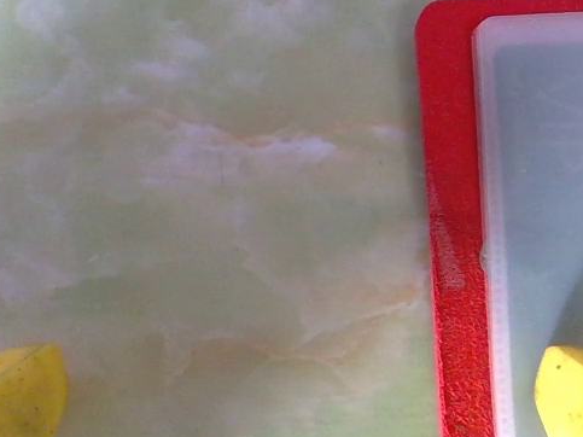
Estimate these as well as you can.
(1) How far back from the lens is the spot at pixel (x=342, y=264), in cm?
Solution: 10.1 centimetres.
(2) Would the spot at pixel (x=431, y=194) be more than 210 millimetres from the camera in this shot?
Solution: No.
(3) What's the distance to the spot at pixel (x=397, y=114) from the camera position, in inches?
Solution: 4.0 inches.
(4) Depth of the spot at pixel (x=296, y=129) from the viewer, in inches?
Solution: 4.0 inches.
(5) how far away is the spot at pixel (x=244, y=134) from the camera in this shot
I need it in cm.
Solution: 10.2 centimetres.
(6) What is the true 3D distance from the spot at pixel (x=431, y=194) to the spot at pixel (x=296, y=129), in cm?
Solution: 3.2 centimetres.
